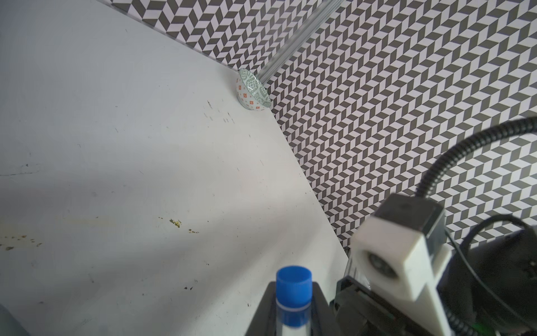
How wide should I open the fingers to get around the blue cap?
1.5 cm

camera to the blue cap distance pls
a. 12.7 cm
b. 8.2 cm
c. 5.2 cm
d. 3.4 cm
b.

